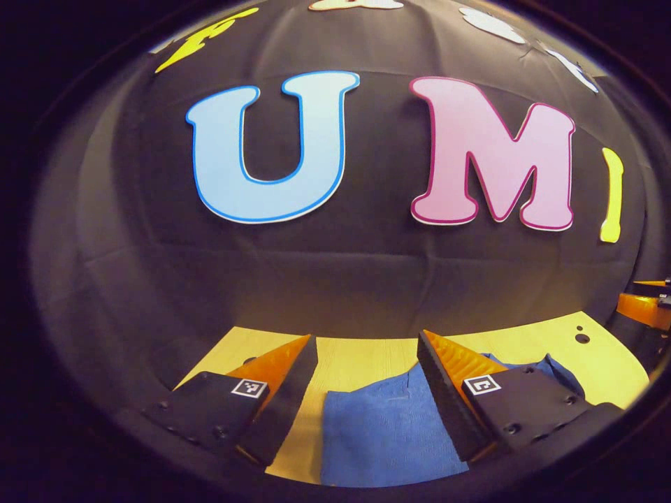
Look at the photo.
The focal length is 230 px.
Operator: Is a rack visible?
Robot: nope
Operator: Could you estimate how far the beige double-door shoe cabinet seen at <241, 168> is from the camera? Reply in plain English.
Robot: I'd need a view that shows the beige double-door shoe cabinet, and this one doesn't.
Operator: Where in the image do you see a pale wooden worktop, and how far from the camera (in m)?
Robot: <364, 352>, 0.462 m
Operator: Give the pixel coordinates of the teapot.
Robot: I don't see a teapot.
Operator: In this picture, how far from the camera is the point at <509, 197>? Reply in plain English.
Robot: In camera coordinates, the point at <509, 197> has a depth of 0.292 m.
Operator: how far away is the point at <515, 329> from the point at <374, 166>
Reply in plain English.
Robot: The estimated distance from the point at <515, 329> to the point at <374, 166> is 0.579 m.
